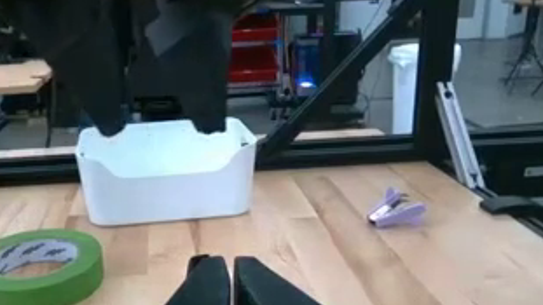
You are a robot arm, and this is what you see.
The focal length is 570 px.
So how far is the surface at 426,248 from the surface at 386,182?
About 18.7 cm.

Which has the larger distance to the camera, the surface at 343,140 or the surface at 365,227?
The surface at 343,140.

how about the surface at 56,47, is it farther than 10 cm from the camera
Yes.

